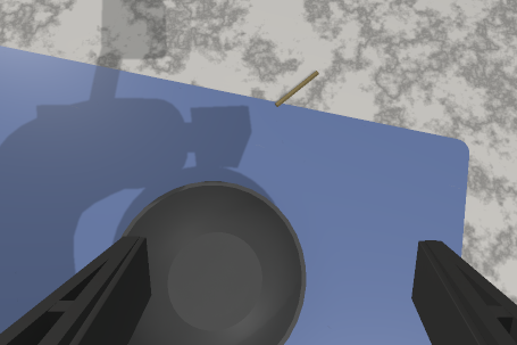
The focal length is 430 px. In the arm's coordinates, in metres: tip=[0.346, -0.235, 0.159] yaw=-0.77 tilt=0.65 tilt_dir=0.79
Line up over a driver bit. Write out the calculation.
Driver bit: pixel (297, 89)
Going straight down, the gripper lands at: (281, 291)
Offset right in the picture ≈ 0.011 m
Offset up in the picture ≈ 0.165 m
Picture right, in the arm's axes = (cos(yaw), sin(yaw)) = (cos(-0.77), sin(-0.77)) = (0.718, -0.696)
Picture up, in the arm's axes = (-sin(yaw), cos(yaw)) = (0.696, 0.718)
Move = offset right * picture right + offset up * picture up = 0.011 * (0.718, -0.696) + 0.165 * (0.696, 0.718) = (0.123, 0.111) m
Goal = tip + move = (0.346, -0.235) + (0.123, 0.111) = (0.469, -0.124) m
Length of the move = sqrt(0.123^2 + 0.111^2) = 0.166 m
Lined up to begin with (within 0.02 m)? 0.166 >= 0.02, so no
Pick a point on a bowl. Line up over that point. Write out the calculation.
Bowl: pixel (217, 273)
Going straight down, the gripper lands at: (281, 291)
Offset right in the picture ≈ -0.047 m
Offset up in the picture ≈ 0.013 m
Picture right, in the arm's axes = (cos(yaw), sin(yaw)) = (cos(-0.77), sin(-0.77)) = (0.718, -0.696)
Picture up, in the arm's axes = (-sin(yaw), cos(yaw)) = (0.696, 0.718)
Move = offset right * picture right + offset up * picture up = -0.047 * (0.718, -0.696) + 0.013 * (0.696, 0.718) = (-0.025, 0.042) m
Goal = tip + move = (0.346, -0.235) + (-0.025, 0.042) = (0.321, -0.193) m
Length of the move = sqrt((-0.025)^2 + 0.042^2) = 0.049 m
Lined up to begin with (within 0.02 m)? 0.049 >= 0.02, so no
